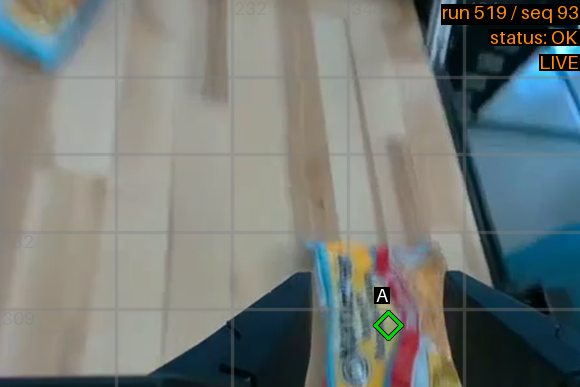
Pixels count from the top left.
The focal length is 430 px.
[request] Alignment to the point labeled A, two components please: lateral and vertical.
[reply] 2.5 cm right, then 11.8 cm down.
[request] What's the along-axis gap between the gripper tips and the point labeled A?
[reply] Approx. 15.8 cm.
